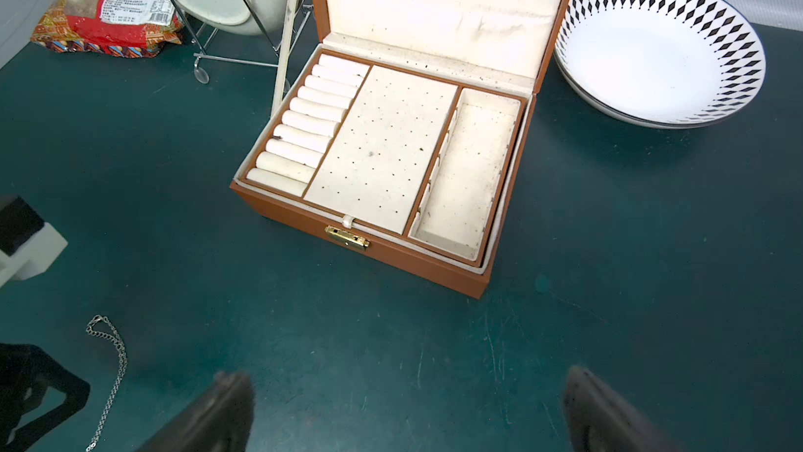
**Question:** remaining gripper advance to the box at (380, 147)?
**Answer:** ~230 millimeters

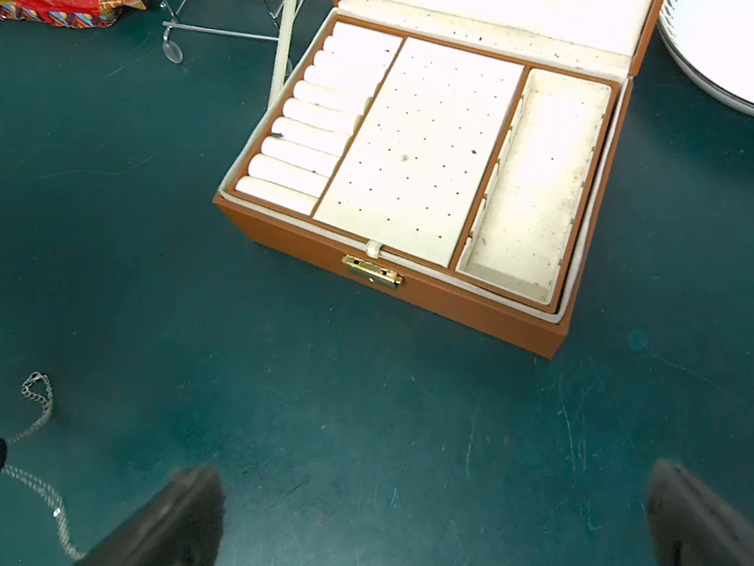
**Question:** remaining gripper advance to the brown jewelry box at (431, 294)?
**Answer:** ~176 millimeters

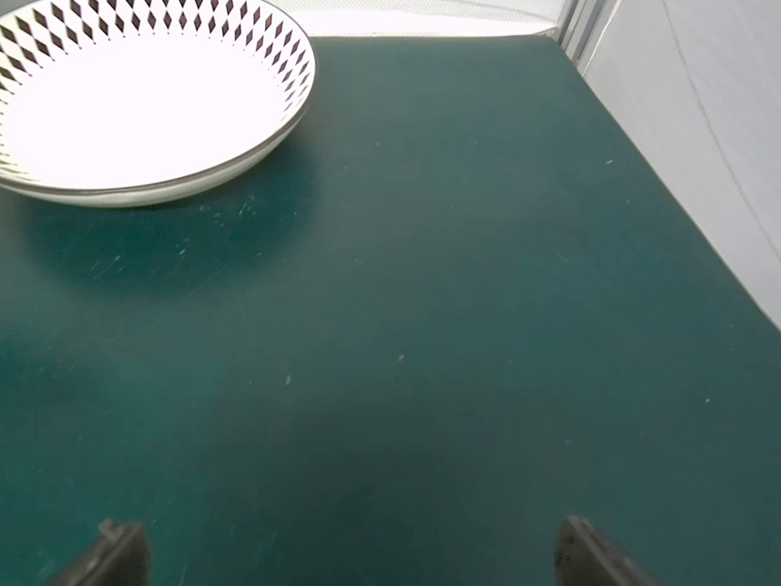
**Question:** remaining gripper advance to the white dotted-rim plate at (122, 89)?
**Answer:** ~278 millimeters

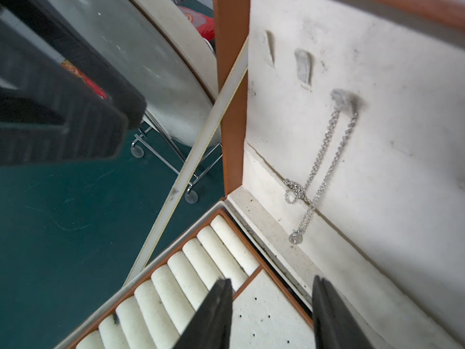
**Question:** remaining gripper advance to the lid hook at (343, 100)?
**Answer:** ~43 millimeters

